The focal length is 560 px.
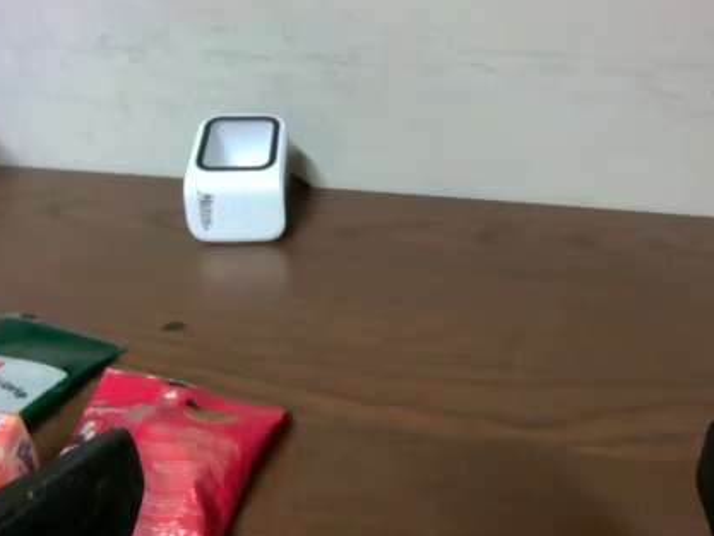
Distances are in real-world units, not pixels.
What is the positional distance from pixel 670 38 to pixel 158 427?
52.2 cm

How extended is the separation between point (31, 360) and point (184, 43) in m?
0.371

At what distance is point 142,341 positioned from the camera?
1.319 ft

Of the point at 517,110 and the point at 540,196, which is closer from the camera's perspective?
the point at 517,110

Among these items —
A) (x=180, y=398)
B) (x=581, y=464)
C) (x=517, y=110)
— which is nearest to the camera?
(x=581, y=464)

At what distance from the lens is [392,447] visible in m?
0.309

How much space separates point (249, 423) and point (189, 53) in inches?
17.39

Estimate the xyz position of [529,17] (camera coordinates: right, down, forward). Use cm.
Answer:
(16.2, -23.3, 50.4)

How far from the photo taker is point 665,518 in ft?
0.849

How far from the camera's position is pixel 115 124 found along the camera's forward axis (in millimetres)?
659

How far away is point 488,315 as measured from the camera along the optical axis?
413 millimetres

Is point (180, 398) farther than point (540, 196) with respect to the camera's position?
No

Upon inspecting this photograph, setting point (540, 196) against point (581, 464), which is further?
point (540, 196)

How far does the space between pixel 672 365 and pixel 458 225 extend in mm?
248

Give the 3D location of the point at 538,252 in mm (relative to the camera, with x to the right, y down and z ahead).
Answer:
(167, -14, 495)

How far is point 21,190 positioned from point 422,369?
20.44 inches

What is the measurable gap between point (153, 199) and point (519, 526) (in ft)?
1.656

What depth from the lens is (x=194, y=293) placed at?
0.453 meters

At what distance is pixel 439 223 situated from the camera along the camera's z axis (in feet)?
1.816

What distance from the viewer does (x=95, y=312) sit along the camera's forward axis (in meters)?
0.436

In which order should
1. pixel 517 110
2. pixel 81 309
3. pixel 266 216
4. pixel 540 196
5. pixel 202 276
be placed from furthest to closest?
pixel 540 196 → pixel 517 110 → pixel 266 216 → pixel 202 276 → pixel 81 309

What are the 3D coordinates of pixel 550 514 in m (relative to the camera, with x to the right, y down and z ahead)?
(0.096, 0.123, 0.266)

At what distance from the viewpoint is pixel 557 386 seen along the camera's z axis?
34.5 centimetres
